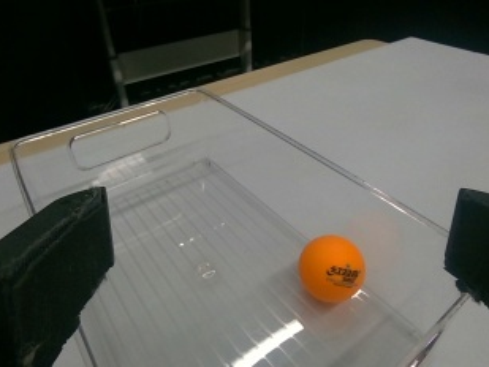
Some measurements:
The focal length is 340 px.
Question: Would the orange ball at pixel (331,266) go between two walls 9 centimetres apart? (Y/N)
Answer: Y

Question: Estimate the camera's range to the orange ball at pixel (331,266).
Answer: approximately 19.7 centimetres

